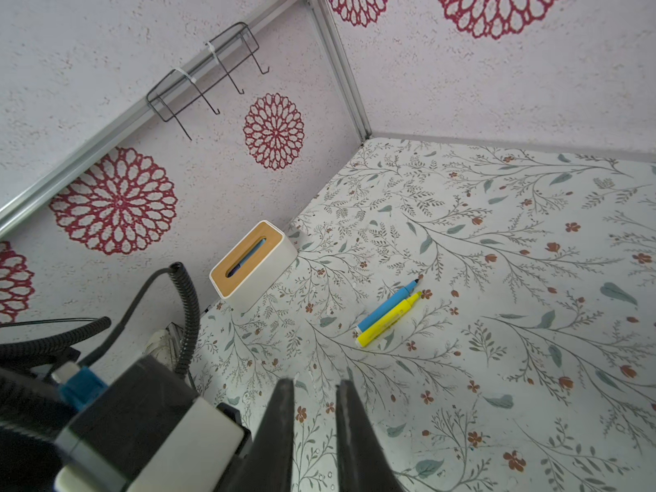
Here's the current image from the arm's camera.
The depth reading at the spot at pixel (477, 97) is 551 millimeters.
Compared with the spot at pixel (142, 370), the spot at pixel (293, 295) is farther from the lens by 458 millimeters.
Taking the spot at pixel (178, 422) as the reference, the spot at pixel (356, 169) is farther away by 632 millimeters.
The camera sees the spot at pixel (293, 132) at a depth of 713 millimeters.
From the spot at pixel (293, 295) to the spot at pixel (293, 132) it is 408 millimeters.
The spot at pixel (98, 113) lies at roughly 467 millimeters from the camera.
